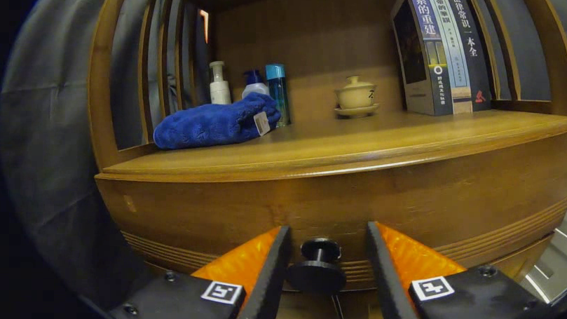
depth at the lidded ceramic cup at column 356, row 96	15.1 inches
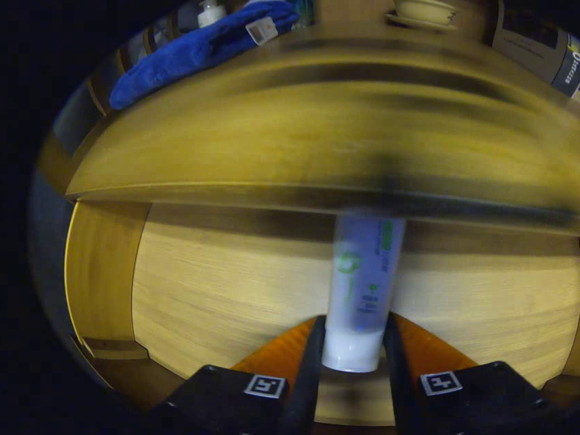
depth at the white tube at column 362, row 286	3.7 inches
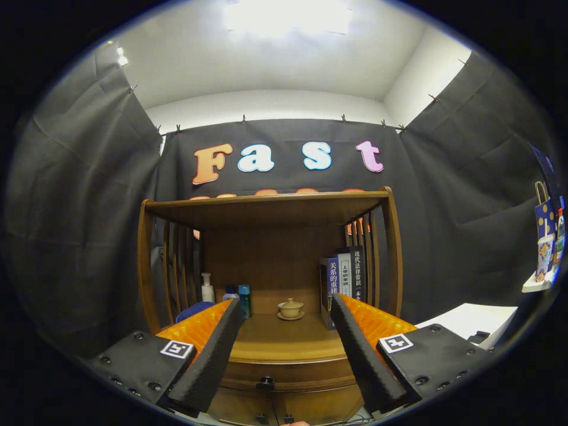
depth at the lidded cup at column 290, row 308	21.2 inches
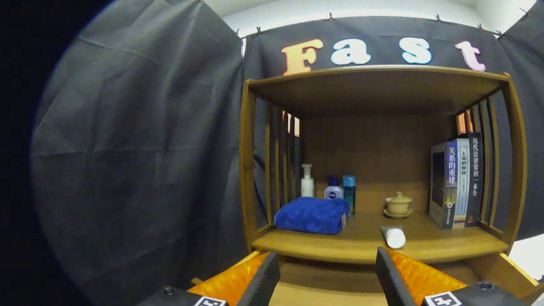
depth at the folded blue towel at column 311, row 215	18.9 inches
